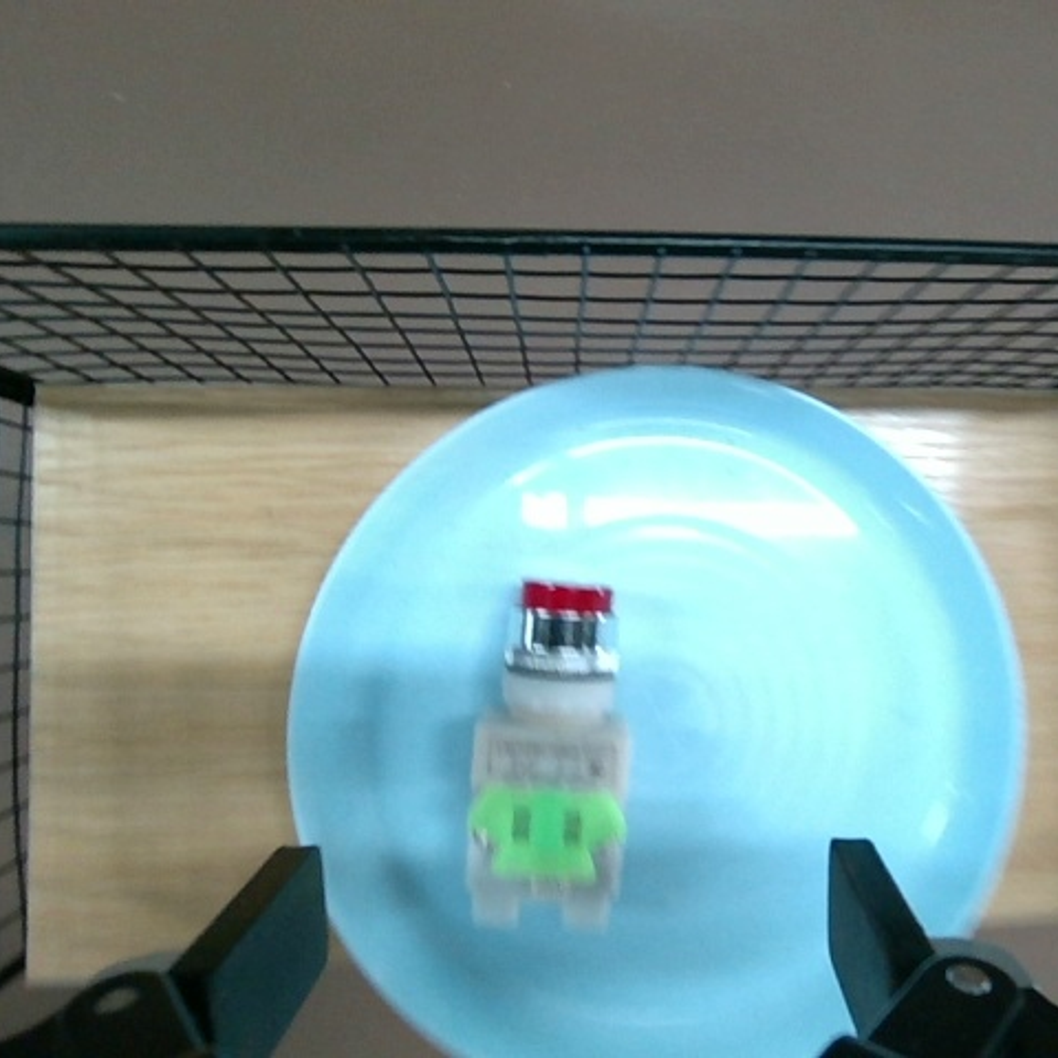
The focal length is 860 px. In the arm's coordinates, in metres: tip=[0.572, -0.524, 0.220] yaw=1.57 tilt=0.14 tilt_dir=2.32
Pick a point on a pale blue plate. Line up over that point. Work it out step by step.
Pale blue plate: at (821, 677)
Where the gripper would land: (572, 784)
Error right in the image ≈ 0.071 m
Error up in the image ≈ 0.022 m
Image right, in the arm's axes = (cos(yaw), sin(yaw)) = (cos(1.57), sin(1.57)) = (0.001, 1.000)
Image up, in the arm's axes = (-sin(yaw), cos(yaw)) = (-1.000, 0.001)
Move = error right × image right + error up × image up = 0.071 × (0.001, 1.000) + 0.022 × (-1.000, 0.001) = (-0.022, 0.071) m
Goal = tip + move = (0.572, -0.524) + (-0.022, 0.071) = (0.550, -0.453) m
Distance to move = √((-0.022)² + 0.071²) = 0.074 m
Lined up before the move (within 0.02 m)? 0.074 ≥ 0.02, so no
